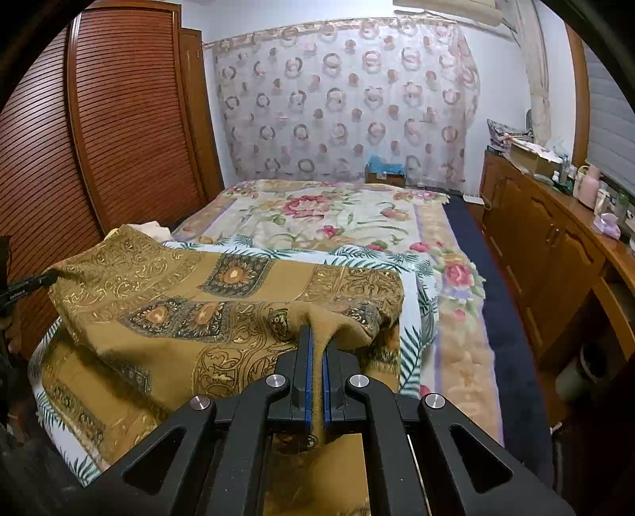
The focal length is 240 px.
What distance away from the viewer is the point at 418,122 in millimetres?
1574

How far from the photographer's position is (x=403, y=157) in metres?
1.776

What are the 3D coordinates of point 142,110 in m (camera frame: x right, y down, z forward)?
(-0.771, -0.716, 0.724)

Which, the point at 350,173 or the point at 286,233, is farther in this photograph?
the point at 350,173

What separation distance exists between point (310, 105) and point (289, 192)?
97.7cm

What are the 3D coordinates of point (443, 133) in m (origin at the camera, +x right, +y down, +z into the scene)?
(1.010, -1.097, 1.561)

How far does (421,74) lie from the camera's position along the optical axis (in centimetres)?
131.6

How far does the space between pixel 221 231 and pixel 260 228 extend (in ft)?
0.555

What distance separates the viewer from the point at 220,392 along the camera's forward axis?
0.115m

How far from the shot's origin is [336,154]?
1.895 m

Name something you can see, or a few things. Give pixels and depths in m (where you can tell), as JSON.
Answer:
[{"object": "flowered bedspread", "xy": [329, 222], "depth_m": 0.996}, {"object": "wooden cabinet", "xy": [547, 253]}]

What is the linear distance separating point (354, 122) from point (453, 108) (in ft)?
2.722

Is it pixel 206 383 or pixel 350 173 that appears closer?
pixel 206 383

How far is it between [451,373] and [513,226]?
1368mm

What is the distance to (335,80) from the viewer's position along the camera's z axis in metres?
1.508

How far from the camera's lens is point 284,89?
5.312ft

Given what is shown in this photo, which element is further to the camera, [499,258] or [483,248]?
[499,258]

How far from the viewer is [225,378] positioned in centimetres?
11.8
